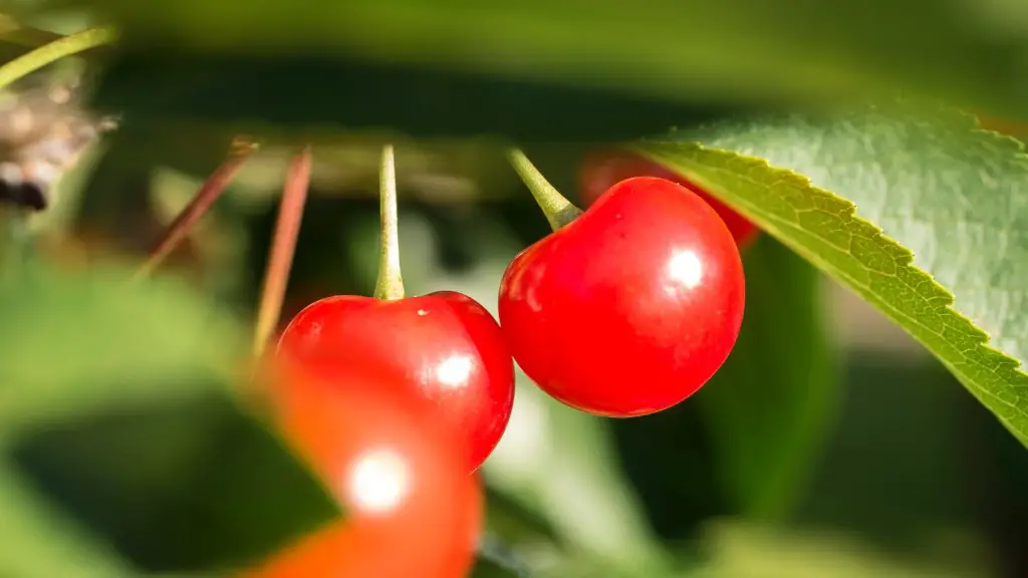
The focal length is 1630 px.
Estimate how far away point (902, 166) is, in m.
0.15
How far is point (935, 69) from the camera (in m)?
0.07
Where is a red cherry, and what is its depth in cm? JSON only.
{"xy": [415, 343], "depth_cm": 12.4}
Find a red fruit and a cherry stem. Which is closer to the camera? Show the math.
Red fruit: pixel (627, 300), depth: about 12.5 cm
Cherry stem: pixel (282, 250), depth: about 15.8 cm
Depths: 12.5 < 15.8
Closer to the camera: red fruit
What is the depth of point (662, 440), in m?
0.22
